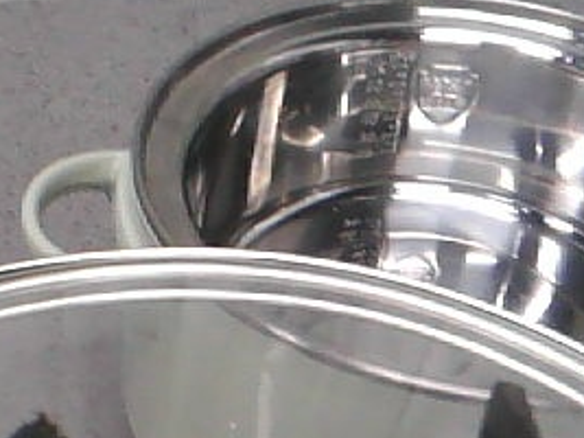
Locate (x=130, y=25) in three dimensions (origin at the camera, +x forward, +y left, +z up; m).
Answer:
(0.701, 0.105, 0.125)

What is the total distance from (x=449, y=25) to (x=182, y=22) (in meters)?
0.293

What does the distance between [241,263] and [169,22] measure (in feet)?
1.731

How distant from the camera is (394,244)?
1.551 feet

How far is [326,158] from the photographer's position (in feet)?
1.517

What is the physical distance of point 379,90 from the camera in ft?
1.508

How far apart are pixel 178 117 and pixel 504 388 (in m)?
0.269

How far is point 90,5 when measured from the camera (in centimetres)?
71.7

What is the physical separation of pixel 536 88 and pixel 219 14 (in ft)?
1.044

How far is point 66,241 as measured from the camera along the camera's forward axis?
1.709 ft

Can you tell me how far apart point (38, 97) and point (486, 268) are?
0.295m

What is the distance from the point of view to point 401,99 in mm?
463

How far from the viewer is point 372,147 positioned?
0.470 meters

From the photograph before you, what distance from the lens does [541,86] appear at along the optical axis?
1.485 feet

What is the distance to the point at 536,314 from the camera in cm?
44.9

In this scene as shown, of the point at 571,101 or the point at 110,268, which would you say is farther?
the point at 571,101

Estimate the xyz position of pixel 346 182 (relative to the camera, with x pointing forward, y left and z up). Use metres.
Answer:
(0.472, -0.024, 0.016)

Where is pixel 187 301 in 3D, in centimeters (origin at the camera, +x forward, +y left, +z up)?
(20.6, 2.0, -1.6)

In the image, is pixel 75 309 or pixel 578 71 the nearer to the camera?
pixel 75 309

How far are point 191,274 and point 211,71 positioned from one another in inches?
8.58
